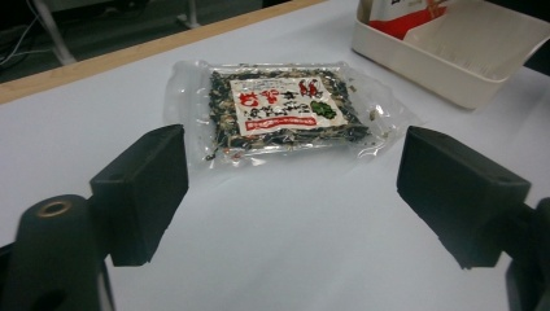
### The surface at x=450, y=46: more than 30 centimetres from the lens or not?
yes

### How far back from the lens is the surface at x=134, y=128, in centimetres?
about 29.9 centimetres

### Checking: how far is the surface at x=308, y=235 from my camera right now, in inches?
about 9.4 inches

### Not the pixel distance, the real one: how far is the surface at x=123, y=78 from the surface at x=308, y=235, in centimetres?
about 29.9 centimetres

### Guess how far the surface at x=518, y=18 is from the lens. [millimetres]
about 392 millimetres

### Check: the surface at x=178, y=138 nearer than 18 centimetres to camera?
yes

